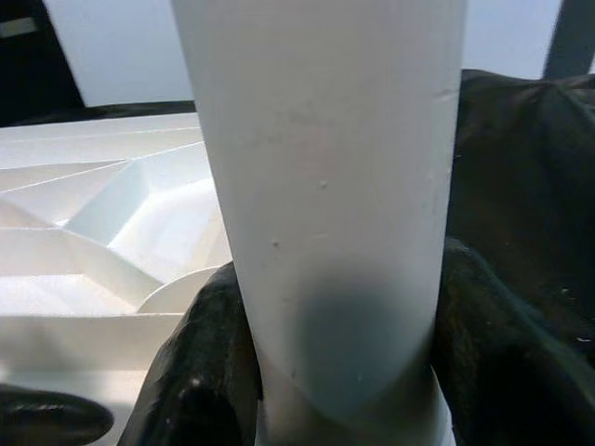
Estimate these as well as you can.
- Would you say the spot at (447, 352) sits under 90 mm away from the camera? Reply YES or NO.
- YES.
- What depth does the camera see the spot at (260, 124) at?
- I'd estimate 52 mm.
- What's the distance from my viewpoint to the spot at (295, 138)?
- I'd estimate 52 mm.
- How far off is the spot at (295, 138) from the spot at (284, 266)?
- ~19 mm
